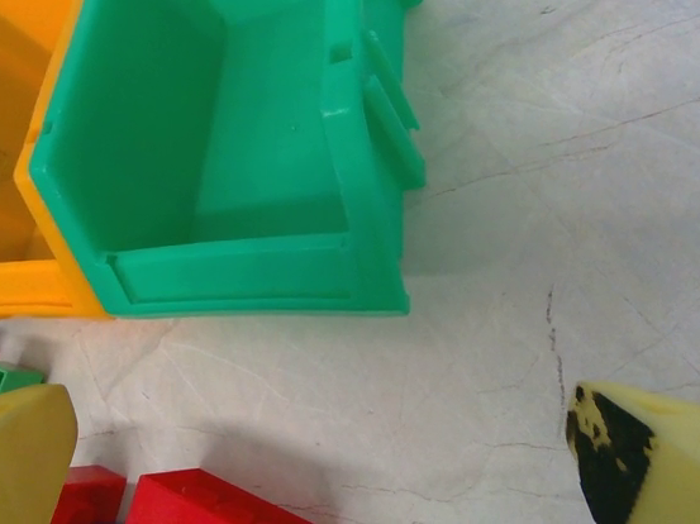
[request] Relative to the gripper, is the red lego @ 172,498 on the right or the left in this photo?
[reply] left
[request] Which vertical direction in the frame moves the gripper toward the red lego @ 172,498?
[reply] down
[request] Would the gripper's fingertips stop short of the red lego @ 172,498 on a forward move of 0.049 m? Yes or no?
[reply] no
